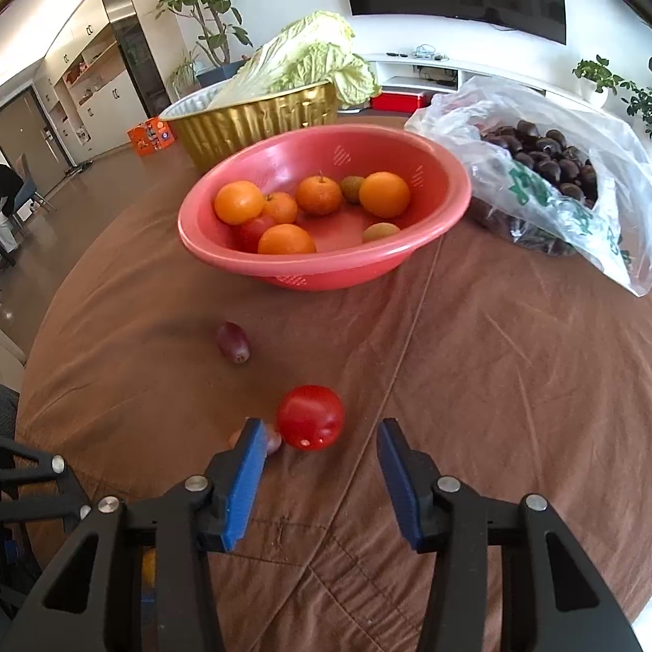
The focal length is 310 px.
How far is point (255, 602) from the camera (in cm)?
10.6
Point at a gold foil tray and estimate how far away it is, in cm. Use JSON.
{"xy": [263, 123], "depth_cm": 25.3}
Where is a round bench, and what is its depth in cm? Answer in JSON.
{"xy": [544, 381], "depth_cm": 13.9}
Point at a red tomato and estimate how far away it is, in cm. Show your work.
Pixel: (310, 416)
Edges: (276, 418), (344, 418)
Apparent size = 344 - 276 = 68 px
True size ≈ 3.1 cm
Depth = focal length · true size / apparent size = 310 · 3.1 / 68 = 14.1 cm
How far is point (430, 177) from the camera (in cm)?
18.6
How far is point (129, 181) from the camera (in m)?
1.826
